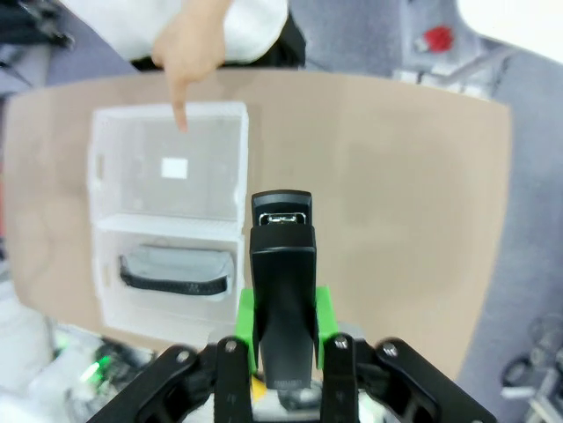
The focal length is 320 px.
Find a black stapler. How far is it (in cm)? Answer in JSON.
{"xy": [283, 291], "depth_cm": 12.3}
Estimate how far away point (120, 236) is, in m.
0.594
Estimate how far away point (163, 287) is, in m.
0.500
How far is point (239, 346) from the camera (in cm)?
10.2
